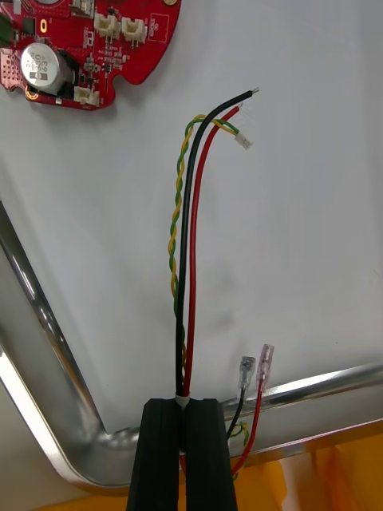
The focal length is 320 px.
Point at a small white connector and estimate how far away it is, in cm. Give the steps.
Pixel: (111, 25)
Edges: (93, 23), (119, 27)
Size in the image = sqrt((119 - 93)^2 + (27 - 23)^2) = 26 px
Actual size: about 1.0 cm
Depth = focal length * actual size / size in the image = 320 * 1.0 / 26 = 12.3 cm
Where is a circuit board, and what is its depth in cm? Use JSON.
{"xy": [92, 45], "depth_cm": 12.7}
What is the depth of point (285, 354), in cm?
19.5
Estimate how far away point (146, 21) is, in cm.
12.4
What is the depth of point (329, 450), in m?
0.211
